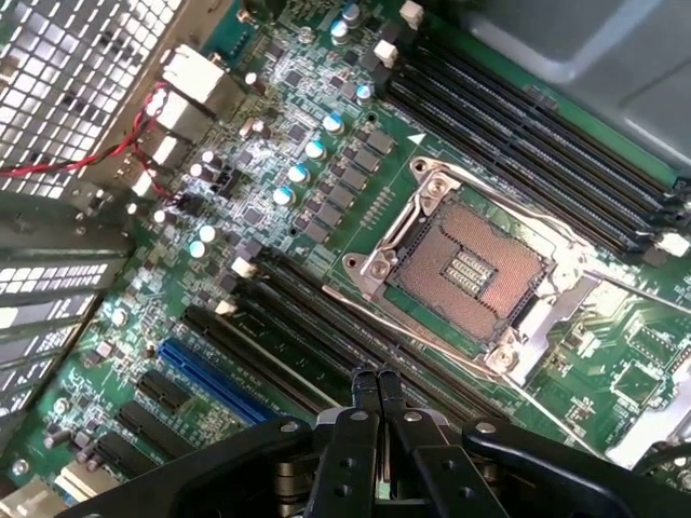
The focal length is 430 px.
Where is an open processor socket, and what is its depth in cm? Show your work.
Location: (470, 270)
Opposite edges: (399, 216), (553, 325)
Apparent size = sqrt((553 - 399)**2 + (325 - 216)**2) = 189 px
True size ~ 8.4 cm
Distance from the camera = focal length * true size / apparent size = 430 * 8.4 / 189 = 19.1 cm
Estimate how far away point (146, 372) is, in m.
0.21
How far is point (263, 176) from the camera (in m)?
0.21
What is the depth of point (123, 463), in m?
0.21
